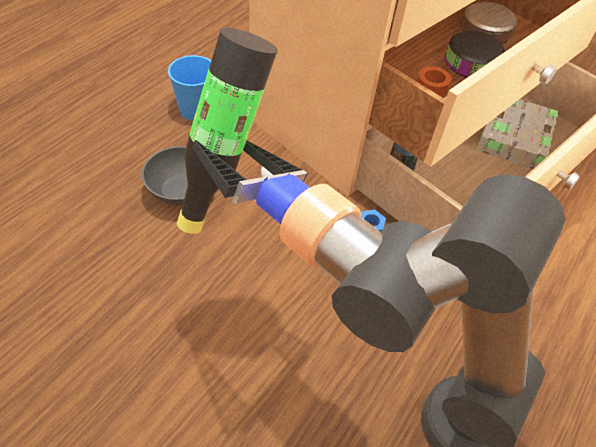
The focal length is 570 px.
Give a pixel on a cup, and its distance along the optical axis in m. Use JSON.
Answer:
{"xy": [188, 74], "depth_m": 0.997}

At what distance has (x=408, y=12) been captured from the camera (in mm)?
671

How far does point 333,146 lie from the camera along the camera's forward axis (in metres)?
0.879

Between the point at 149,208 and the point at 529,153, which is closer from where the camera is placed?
the point at 149,208

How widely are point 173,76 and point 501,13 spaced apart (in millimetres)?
559

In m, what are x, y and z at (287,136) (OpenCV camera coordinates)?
(-0.018, -0.147, 0.956)

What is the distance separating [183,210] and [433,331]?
379 mm

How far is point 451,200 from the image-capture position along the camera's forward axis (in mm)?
781

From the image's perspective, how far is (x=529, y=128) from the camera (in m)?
0.986

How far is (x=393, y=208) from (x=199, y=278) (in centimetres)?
31.3

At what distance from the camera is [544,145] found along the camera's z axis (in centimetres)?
96.2

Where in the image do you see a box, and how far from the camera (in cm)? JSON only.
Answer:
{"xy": [520, 134], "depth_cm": 97.5}

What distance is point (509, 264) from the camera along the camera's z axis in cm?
42.2

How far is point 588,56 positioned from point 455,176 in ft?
1.685

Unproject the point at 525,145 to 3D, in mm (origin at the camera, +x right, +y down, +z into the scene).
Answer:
(378, -129, 958)

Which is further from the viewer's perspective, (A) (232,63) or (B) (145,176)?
(B) (145,176)

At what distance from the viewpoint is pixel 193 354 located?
0.730 meters

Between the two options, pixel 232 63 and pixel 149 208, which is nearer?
pixel 232 63

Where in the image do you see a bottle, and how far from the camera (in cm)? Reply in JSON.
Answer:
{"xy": [224, 114], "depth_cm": 56.8}

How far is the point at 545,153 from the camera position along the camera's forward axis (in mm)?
949
